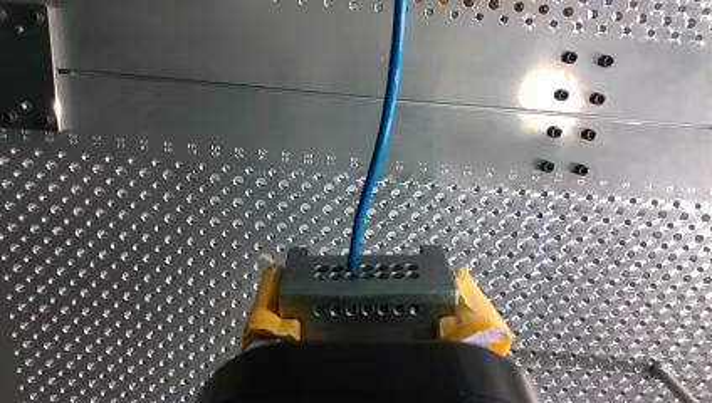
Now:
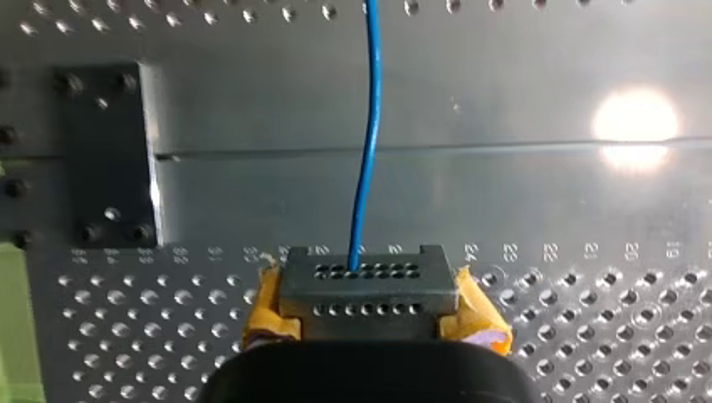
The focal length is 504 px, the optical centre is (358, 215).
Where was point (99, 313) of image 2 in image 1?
[16, 173]
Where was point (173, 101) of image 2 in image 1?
[70, 33]
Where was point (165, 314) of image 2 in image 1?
[62, 178]
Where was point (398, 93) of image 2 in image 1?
[220, 45]
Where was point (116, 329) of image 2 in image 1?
[28, 186]
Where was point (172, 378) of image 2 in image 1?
[67, 221]
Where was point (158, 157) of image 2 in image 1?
[59, 71]
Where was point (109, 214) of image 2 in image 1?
[24, 105]
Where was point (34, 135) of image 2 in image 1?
out of view
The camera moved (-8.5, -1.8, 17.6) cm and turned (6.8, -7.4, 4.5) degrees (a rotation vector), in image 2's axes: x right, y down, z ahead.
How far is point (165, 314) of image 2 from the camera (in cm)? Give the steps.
Same point in image 1: (62, 178)
Lens distortion: small
Without the rotation = (62, 178) rotated by (-6.8, 7.4, -4.5) degrees = (144, 258)
Parallax in y = 258 - 314 = -56 px
Pixels from centre = 258 - 215 = 43 px
Depth = (focal length * move down - pixels from centre * move ahead) / parallax = (504 * (-1.8) - 43 * 17.6) / (-56) = (-907.2 - 756.8) / (-56) = -1664 / (-56) = 29.7 cm
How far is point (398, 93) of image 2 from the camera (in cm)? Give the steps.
Same point in image 1: (220, 45)
Lens distortion: small
Without the rotation = (220, 45) rotated by (-6.8, 7.4, -4.5) degrees = (281, 121)
Parallax in x = 281 - 398 = -117 px
Pixels from centre = 281 - 358 = -77 px
Depth = (focal length * move right - pixels from centre * move ahead) / parallax = (504 * (-8.5) - (-77) * 17.6) / (-117) = (-4284 - (-1355.2)) / (-117) = -2928.8 / (-117) = 25.0 cm
